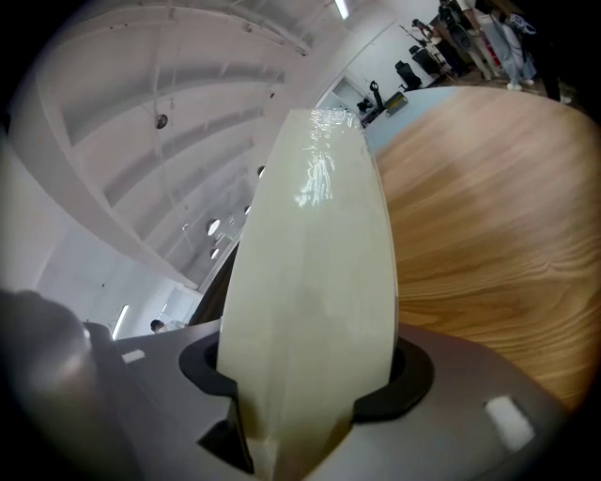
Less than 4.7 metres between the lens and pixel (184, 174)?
Yes.
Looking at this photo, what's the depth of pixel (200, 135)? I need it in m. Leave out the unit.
2.53
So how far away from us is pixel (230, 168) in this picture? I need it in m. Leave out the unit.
4.83
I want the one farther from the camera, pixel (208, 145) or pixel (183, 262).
pixel (183, 262)
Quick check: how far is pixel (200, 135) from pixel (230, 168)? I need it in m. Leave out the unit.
2.34
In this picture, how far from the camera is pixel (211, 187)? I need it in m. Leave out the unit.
4.46
